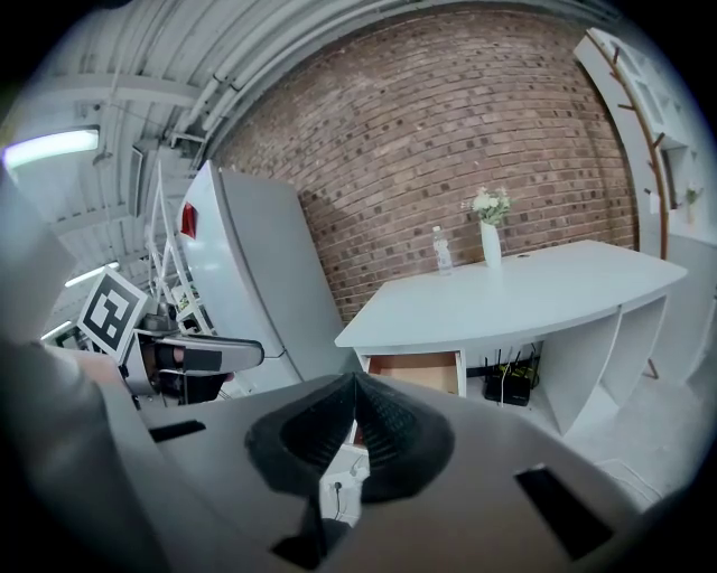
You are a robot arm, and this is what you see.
Input: what's the gap in depth from the spot at pixel [259, 355] to the spot at pixel [448, 388]
A: 27.8 cm
B: 18.8 cm
Output: A
Input: Is the spot at pixel [513, 297] at less than 60 cm from the camera?
A: No
B: Yes
Output: B
Input: Please compute the straight-line distance between the spot at pixel [259, 355] and the spot at pixel [448, 388].
A: 53.5 cm
B: 86.4 cm
Output: A
